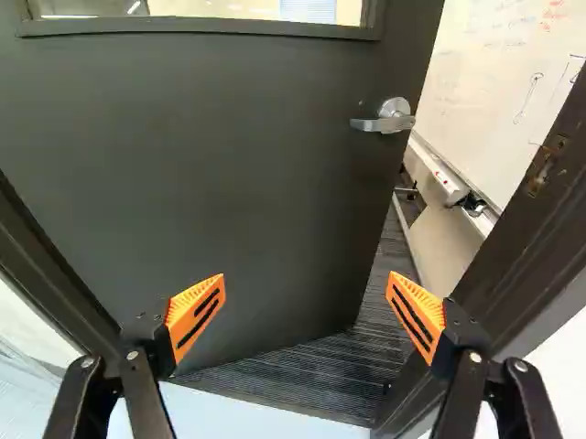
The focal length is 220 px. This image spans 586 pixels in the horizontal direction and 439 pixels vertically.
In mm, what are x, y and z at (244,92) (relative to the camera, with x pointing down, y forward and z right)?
(-263, 417, -107)

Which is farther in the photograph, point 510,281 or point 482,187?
point 482,187

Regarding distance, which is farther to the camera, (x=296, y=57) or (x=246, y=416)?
(x=246, y=416)

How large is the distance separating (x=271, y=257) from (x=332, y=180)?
0.295 metres

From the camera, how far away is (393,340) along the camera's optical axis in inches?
41.68

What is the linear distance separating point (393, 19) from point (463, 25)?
1.053 metres

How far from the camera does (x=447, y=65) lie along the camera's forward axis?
3.867 ft

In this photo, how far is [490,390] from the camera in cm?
10.1

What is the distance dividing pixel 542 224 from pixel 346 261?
0.575 m

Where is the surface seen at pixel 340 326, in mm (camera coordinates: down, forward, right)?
(472, 1048, 190)

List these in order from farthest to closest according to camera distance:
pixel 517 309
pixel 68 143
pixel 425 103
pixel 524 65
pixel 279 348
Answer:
pixel 425 103 > pixel 279 348 > pixel 524 65 > pixel 68 143 > pixel 517 309

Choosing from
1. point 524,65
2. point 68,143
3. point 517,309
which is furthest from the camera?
point 524,65

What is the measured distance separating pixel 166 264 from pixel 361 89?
0.649 m

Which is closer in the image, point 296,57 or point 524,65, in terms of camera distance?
point 296,57

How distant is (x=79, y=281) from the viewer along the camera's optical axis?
1.819 feet

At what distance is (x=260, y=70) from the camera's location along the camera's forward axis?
403mm

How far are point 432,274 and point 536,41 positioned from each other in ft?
3.391

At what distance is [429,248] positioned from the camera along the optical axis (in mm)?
1353

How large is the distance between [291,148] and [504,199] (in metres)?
0.726

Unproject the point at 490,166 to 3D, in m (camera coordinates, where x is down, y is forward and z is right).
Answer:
(-0.229, 0.785, 0.695)

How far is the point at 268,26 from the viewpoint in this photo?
0.363 metres

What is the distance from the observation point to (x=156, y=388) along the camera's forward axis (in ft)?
0.293

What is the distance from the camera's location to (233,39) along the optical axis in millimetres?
366
